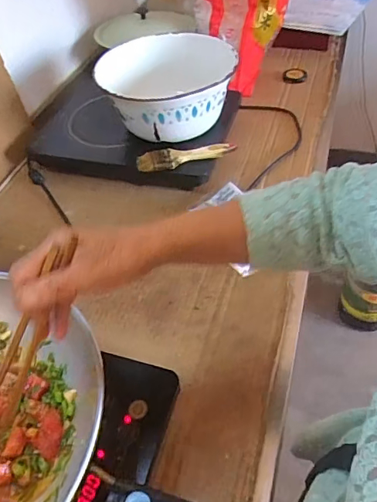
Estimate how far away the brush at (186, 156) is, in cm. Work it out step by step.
Edge pixels: (136, 160), (235, 148)
Real size across the line of sight: about 16.6 cm
Size in pixels = sqrt((235 - 136)^2 + (160 - 148)^2) = 100 px
Focal length: about 460 px
Distance from the camera = focal length * real size / size in pixels = 460 * 16.6 / 100 = 76.4 cm
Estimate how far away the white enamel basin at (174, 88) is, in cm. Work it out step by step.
Edge pixels: (93, 71), (235, 71)
Real size across the line of sight: about 25.7 cm
Size in pixels = 235 - 93 = 142 px
Distance from the camera = focal length * real size / size in pixels = 460 * 25.7 / 142 = 83.3 cm
